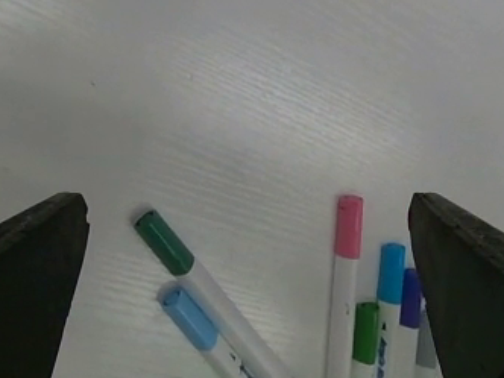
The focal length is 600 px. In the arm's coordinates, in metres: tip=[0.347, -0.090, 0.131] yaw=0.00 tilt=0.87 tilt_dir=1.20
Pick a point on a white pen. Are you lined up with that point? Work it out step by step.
White pen: pixel (179, 305)
Going straight down, the gripper lands at: (148, 152)
Gap right in the picture ~ 0.011 m
Gap up in the picture ~ -0.069 m
Picture right, in the arm's axes = (cos(yaw), sin(yaw)) = (cos(0.00), sin(0.00)) = (1.000, 0.000)
Picture up, in the arm's axes = (-sin(yaw), cos(yaw)) = (0.000, 1.000)
Move = gap right * picture right + gap up * picture up = 0.011 * (1.000, 0.000) + (-0.069) * (0.000, 1.000) = (0.011, -0.069) m
New position = tip + move = (0.347, -0.090) + (0.011, -0.069) = (0.358, -0.159) m
Distance to move = sqrt(0.011**2 + (-0.069)**2) = 0.070 m
Lined up (within 0.02 m)? 0.070 >= 0.02, so no
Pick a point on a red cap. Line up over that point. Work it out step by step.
Red cap: pixel (348, 205)
Going straight down, the gripper lands at: (148, 152)
Gap right in the picture ~ 0.098 m
Gap up in the picture ~ -0.032 m
Picture right, in the arm's axes = (cos(yaw), sin(yaw)) = (cos(0.00), sin(0.00)) = (1.000, 0.000)
Picture up, in the arm's axes = (-sin(yaw), cos(yaw)) = (0.000, 1.000)
Move = gap right * picture right + gap up * picture up = 0.098 * (1.000, 0.000) + (-0.032) * (0.000, 1.000) = (0.098, -0.032) m
New position = tip + move = (0.347, -0.090) + (0.098, -0.032) = (0.445, -0.122) m
Distance to move = sqrt(0.098**2 + (-0.032)**2) = 0.103 m
Lined up before the move (within 0.02 m)? 0.103 >= 0.02, so no
